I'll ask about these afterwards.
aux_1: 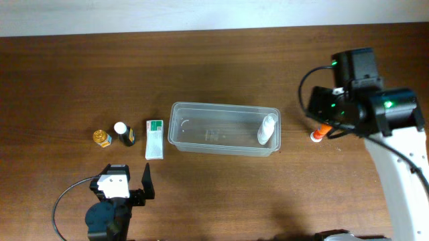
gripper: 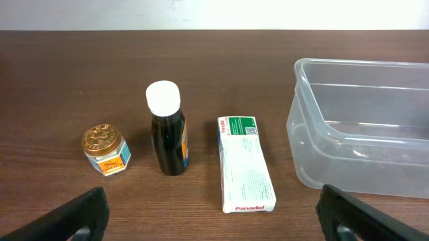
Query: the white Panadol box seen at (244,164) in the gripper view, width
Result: about 0.050 m
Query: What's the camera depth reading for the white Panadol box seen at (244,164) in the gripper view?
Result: about 0.240 m
